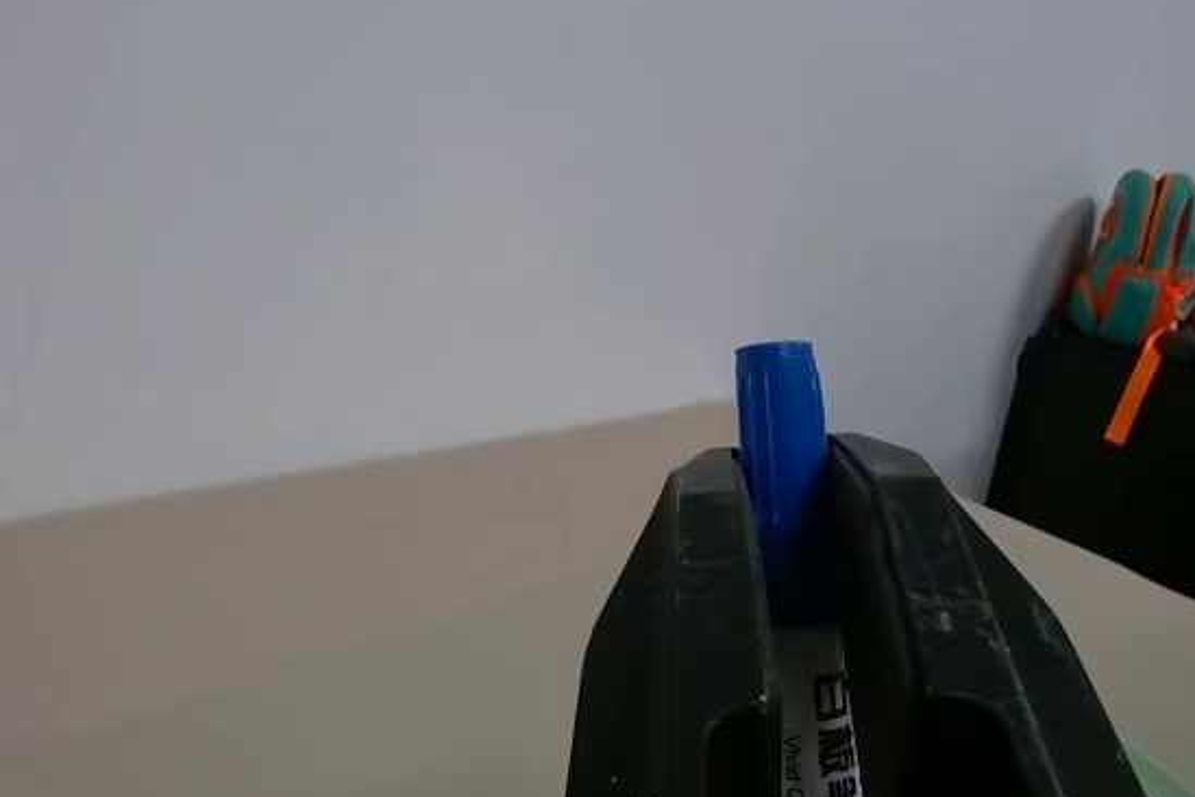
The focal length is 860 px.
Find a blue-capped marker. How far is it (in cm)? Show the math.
Position in the image: (775, 373)
Opposite edges: (778, 342), (792, 620)
Span in pixels = √((792 - 778)² + (620 - 342)²) = 278 px
Physical span ≈ 3.1 cm
Distance from the camera = focal length × physical span / span in pixels = 860 × 3.1 / 278 = 9.6 cm
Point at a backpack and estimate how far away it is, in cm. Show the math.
Position in the image: (1135, 286)
Opposite edges: (1079, 279), (1179, 321)
Span in pixels = √((1179 - 1079)² + (321 - 279)²) = 108 px
Physical span ≈ 14.3 cm
Distance from the camera = focal length × physical span / span in pixels = 860 × 14.3 / 108 = 113.9 cm
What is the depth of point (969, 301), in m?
1.054
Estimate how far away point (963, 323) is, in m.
1.064
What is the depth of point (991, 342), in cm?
112.3
